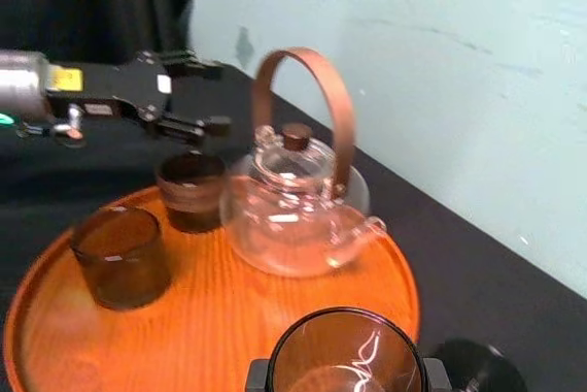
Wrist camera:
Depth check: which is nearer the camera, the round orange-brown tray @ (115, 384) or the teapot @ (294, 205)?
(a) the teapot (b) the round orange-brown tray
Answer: b
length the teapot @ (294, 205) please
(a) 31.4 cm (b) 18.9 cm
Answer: b
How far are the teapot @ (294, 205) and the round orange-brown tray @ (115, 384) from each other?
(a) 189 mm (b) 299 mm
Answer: a
